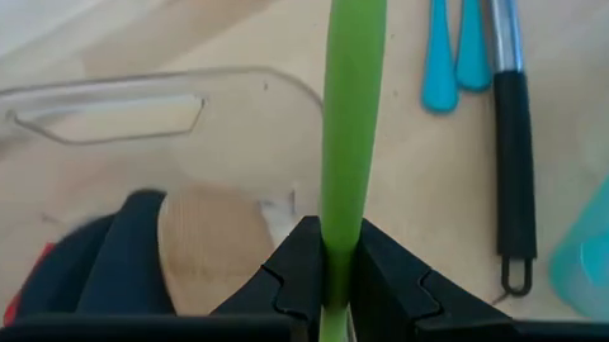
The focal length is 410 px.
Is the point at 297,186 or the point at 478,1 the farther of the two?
the point at 478,1

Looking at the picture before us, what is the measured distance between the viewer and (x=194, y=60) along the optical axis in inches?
11.15

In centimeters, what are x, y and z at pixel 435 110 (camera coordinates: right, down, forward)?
(8.3, -3.8, 26.2)

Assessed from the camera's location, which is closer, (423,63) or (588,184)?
(588,184)

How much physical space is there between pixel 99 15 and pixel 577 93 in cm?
33.9

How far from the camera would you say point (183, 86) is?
0.275 m

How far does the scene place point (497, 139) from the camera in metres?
0.249

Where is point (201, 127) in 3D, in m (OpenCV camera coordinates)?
(-0.067, -0.028, 0.263)

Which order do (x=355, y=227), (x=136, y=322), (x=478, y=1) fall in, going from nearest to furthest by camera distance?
1. (x=136, y=322)
2. (x=355, y=227)
3. (x=478, y=1)

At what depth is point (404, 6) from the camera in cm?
29.6

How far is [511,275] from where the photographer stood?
0.737 ft

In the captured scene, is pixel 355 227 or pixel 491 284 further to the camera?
pixel 491 284

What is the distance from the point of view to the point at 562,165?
248mm

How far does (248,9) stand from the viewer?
299mm

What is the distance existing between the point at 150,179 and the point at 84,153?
4.9 cm

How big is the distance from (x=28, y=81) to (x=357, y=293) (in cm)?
29.6

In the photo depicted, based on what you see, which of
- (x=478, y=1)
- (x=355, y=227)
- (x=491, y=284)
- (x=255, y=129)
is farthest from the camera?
(x=478, y=1)

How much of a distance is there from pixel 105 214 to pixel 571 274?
0.847 ft

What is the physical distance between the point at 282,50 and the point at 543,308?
0.725 ft

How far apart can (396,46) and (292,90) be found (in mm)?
80

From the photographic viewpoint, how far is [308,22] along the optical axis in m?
0.293

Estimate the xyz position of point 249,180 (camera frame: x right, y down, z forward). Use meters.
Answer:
(-0.034, 0.006, 0.249)

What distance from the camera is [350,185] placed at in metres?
0.081
